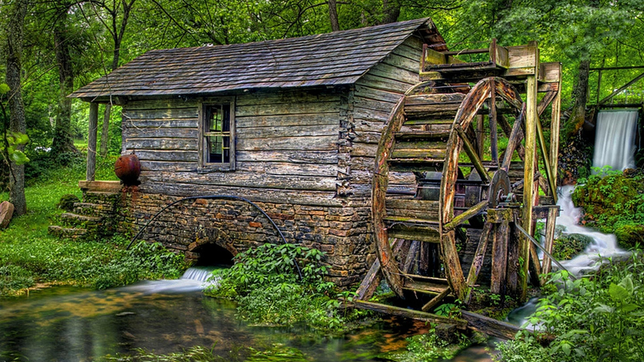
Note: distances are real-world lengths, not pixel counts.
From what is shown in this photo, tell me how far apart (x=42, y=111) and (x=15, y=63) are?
6.78 m

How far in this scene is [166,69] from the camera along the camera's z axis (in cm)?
1256

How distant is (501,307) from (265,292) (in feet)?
11.7

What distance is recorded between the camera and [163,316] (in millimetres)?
8666

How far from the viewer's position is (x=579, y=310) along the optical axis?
581 cm

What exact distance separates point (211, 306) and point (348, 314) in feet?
7.78

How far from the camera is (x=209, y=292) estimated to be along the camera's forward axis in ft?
32.7

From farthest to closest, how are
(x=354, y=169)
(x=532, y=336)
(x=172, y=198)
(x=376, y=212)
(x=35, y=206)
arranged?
(x=35, y=206)
(x=172, y=198)
(x=354, y=169)
(x=376, y=212)
(x=532, y=336)

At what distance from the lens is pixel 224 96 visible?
436 inches

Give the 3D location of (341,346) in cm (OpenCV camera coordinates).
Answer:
(25, 216, 741)

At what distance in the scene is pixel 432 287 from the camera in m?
8.10

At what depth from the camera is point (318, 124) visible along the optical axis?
978 cm

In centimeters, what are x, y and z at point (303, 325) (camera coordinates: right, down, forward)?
(-28, 212, 828)

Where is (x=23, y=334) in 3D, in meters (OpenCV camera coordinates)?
(-4.12, 2.12, 7.55)

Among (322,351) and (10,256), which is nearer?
(322,351)

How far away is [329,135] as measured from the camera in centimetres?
965

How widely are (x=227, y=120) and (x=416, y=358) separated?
7096mm

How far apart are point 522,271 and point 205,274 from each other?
5.83 metres

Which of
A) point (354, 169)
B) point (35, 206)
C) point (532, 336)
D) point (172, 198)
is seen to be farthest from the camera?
point (35, 206)

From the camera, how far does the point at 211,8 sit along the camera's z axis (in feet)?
52.7

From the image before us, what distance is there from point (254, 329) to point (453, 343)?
2763mm

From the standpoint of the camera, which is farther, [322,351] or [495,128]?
[495,128]

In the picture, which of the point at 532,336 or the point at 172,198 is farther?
the point at 172,198
